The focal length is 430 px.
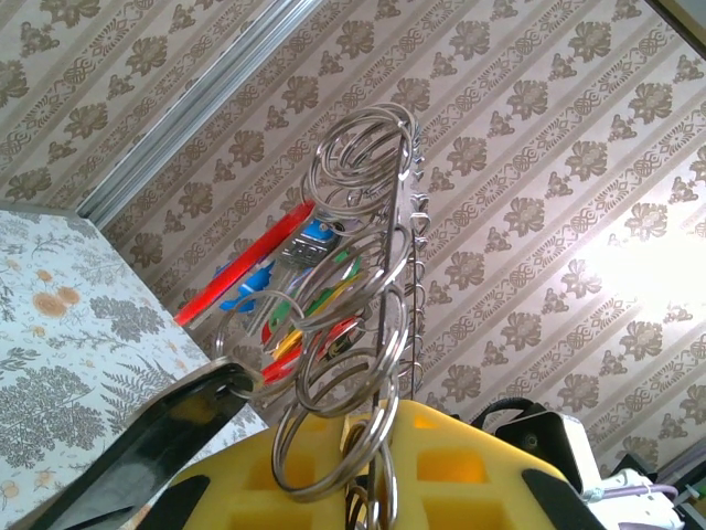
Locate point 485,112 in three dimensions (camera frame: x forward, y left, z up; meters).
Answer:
(0.729, -0.220, 0.262)

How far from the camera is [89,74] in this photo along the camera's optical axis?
579mm

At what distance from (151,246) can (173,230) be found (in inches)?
2.17

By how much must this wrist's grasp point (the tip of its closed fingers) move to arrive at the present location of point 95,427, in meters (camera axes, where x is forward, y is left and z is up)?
(0.367, 0.285, -0.141)

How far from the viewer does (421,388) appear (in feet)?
2.477

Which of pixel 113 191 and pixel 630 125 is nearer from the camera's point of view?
pixel 630 125

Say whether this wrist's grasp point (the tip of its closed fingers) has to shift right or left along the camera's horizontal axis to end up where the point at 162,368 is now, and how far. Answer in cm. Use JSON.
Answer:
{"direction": "left", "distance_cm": 28.5}

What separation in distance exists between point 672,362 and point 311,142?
0.715m

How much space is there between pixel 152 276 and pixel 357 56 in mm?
551

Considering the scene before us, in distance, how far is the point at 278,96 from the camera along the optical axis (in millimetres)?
768

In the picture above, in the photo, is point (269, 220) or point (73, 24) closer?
point (73, 24)

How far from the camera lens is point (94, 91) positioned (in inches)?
23.82

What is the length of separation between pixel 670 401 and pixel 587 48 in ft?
1.977

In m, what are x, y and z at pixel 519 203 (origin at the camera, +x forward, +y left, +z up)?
(0.728, -0.275, 0.105)

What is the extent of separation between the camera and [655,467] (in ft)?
2.339

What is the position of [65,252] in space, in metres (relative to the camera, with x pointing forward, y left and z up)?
(0.640, 0.438, 0.020)

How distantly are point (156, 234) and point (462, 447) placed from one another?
839mm

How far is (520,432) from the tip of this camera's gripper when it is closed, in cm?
17.6

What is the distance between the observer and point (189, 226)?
0.796 metres

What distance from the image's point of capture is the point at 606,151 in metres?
0.708

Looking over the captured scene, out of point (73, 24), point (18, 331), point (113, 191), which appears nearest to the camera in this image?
point (18, 331)

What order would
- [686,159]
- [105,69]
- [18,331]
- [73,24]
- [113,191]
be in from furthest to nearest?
[113,191] > [686,159] > [105,69] > [73,24] > [18,331]

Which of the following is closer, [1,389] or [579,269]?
[1,389]

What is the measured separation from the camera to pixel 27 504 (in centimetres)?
35.8

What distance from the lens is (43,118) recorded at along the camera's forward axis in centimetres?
58.0

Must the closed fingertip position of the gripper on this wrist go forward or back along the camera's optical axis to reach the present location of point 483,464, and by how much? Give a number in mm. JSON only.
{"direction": "back", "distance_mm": 27}

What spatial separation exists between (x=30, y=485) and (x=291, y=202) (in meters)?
0.530
